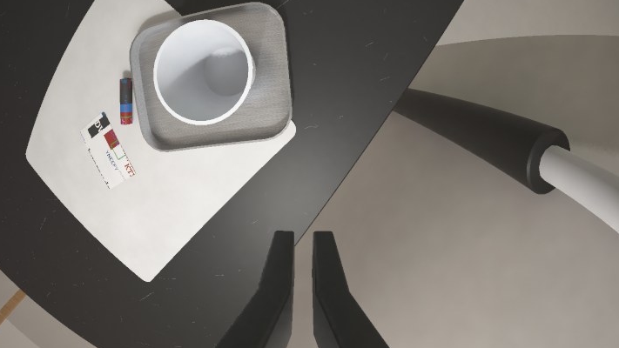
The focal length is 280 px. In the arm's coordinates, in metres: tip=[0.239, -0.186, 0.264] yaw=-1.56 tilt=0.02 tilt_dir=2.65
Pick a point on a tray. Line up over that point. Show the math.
Tray: at (257, 106)
Spot straight below the gripper: (305, 133)
Gap right in the picture ≈ -0.048 m
Gap up in the picture ≈ 0.029 m
Picture right, in the arm's axes = (cos(yaw), sin(yaw)) = (cos(-1.56), sin(-1.56)) = (0.011, -1.000)
Picture up, in the arm's axes = (-sin(yaw), cos(yaw)) = (1.000, 0.011)
Move = gap right × picture right + gap up × picture up = -0.048 × (0.011, -1.000) + 0.029 × (1.000, 0.011) = (0.028, 0.048) m
Goal = tip + move = (0.239, -0.186) + (0.028, 0.048) = (0.267, -0.138) m
Distance to move = √(0.028² + 0.048²) = 0.056 m
Lined up before the move (within 0.02 m)? 0.056 ≥ 0.02, so no
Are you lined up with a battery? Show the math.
Battery: at (126, 101)
Spot straight below the gripper: (305, 133)
Gap right in the picture ≈ -0.191 m
Gap up in the picture ≈ 0.045 m
Picture right, in the arm's axes = (cos(yaw), sin(yaw)) = (cos(-1.56), sin(-1.56)) = (0.011, -1.000)
Picture up, in the arm's axes = (-sin(yaw), cos(yaw)) = (1.000, 0.011)
Move = gap right × picture right + gap up × picture up = -0.191 × (0.011, -1.000) + 0.045 × (1.000, 0.011) = (0.043, 0.191) m
Goal = tip + move = (0.239, -0.186) + (0.043, 0.191) = (0.282, 0.005) m
Distance to move = √(0.043² + 0.191²) = 0.196 m
Lined up (within 0.02 m)? 0.196 ≥ 0.02, so no
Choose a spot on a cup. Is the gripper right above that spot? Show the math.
Cup: at (203, 72)
Spot straight below the gripper: (305, 133)
Gap right in the picture ≈ -0.099 m
Gap up in the picture ≈ 0.065 m
Picture right, in the arm's axes = (cos(yaw), sin(yaw)) = (cos(-1.56), sin(-1.56)) = (0.011, -1.000)
Picture up, in the arm's axes = (-sin(yaw), cos(yaw)) = (1.000, 0.011)
Move = gap right × picture right + gap up × picture up = -0.099 × (0.011, -1.000) + 0.065 × (1.000, 0.011) = (0.064, 0.100) m
Goal = tip + move = (0.239, -0.186) + (0.064, 0.100) = (0.303, -0.086) m
Distance to move = √(0.064² + 0.100²) = 0.119 m
Lined up (within 0.02 m)? 0.119 ≥ 0.02, so no
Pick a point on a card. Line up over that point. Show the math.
Card: at (106, 151)
Spot straight below the gripper: (305, 133)
Gap right in the picture ≈ -0.242 m
Gap up in the picture ≈ -0.013 m
Picture right, in the arm's axes = (cos(yaw), sin(yaw)) = (cos(-1.56), sin(-1.56)) = (0.011, -1.000)
Picture up, in the arm's axes = (-sin(yaw), cos(yaw)) = (1.000, 0.011)
Move = gap right × picture right + gap up × picture up = -0.242 × (0.011, -1.000) + (-0.013) × (1.000, 0.011) = (-0.016, 0.242) m
Goal = tip + move = (0.239, -0.186) + (-0.016, 0.242) = (0.223, 0.056) m
Distance to move = √((-0.016)² + 0.242²) = 0.243 m
Lined up before the move (within 0.02 m)? 0.243 ≥ 0.02, so no
